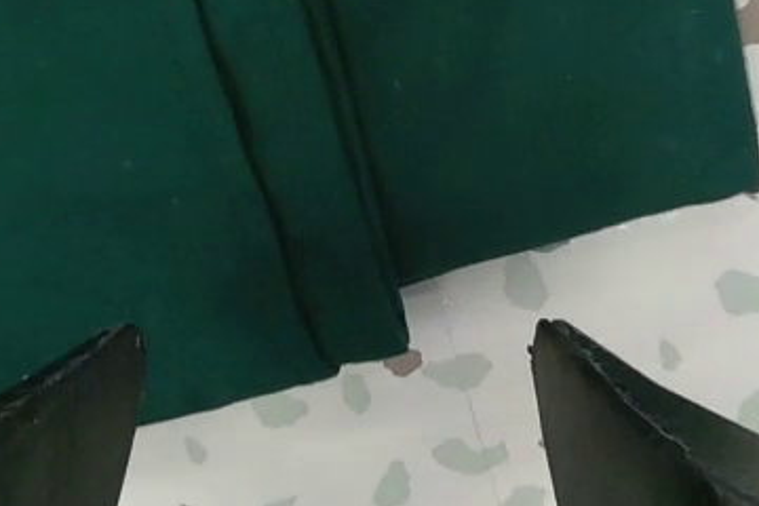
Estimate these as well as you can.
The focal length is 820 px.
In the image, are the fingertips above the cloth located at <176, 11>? No
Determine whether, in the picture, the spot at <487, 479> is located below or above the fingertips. Below
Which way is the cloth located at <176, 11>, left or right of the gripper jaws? Left
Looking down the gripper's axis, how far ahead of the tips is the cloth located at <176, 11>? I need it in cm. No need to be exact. 6 centimetres
